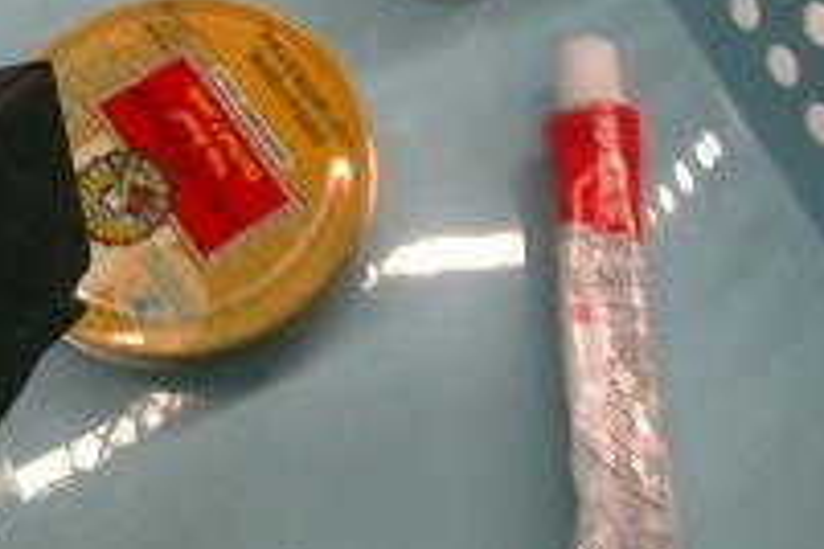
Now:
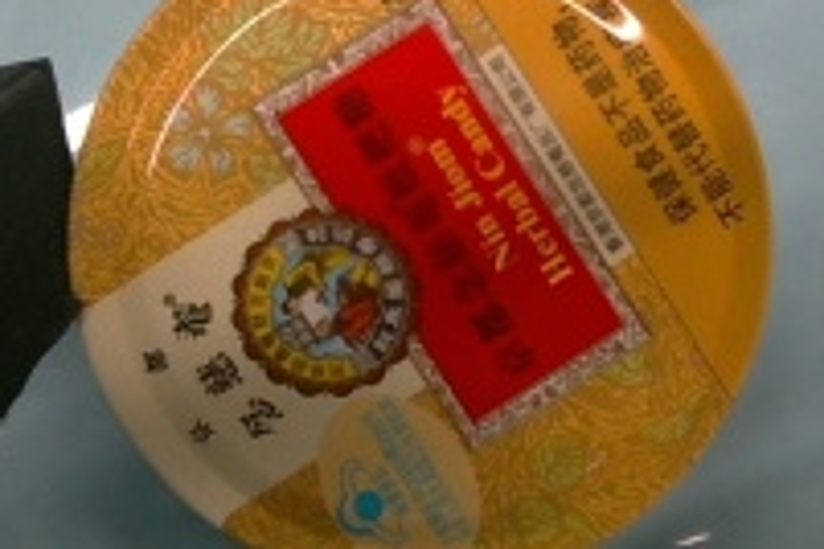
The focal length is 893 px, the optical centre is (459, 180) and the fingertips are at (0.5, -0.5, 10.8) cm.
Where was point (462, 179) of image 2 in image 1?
[200, 130]
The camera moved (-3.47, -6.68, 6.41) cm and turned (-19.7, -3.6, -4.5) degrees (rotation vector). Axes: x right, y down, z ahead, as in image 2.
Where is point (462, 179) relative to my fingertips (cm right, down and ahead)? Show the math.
Match in image 1: (200, 130)
Lens distortion: small
Without the rotation = (200, 130) rotated by (19.7, 3.6, 4.5) degrees = (258, -214)
Parallax in y = -214 - 179 = -393 px
Pixels from centre = -214 - 180 = -394 px
Depth = (focal length * move down - pixels from centre * move ahead) / parallax = (893 * (-6.68) - (-394) * 6.41) / (-393) = (-5965.24 - (-2525.54)) / (-393) = -3439.7 / (-393) = 8.8 cm
Right of the camera = (x - centre x) * depth / focal length = (462 - 459) * 8.8 / 893 = 0.0 cm
Down from the camera = (y - centre y) * depth / focal length = (179 - 180) * 8.8 / 893 = 0.0 cm
Offset = (right, down, depth) - fingertips = (0.0, 0.0, 8.8) - (0.5, -0.5, 10.8) = (-0.5, 0.5, -2.0) cm
Is that point where the fingertips would close? yes
